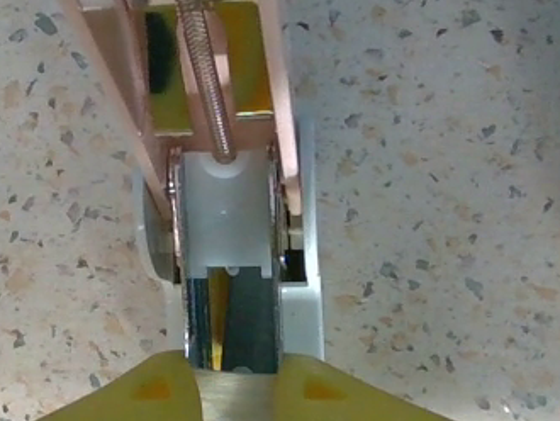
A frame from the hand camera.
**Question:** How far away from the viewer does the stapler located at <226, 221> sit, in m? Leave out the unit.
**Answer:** 0.100

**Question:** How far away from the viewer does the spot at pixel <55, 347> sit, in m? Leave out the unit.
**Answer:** 0.128

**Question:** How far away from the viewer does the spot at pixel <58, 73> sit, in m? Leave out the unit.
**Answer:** 0.121

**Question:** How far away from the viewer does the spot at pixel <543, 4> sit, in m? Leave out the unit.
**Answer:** 0.115

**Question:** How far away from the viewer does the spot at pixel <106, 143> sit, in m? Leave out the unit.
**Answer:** 0.122

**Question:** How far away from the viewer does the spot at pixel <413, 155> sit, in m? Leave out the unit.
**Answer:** 0.119

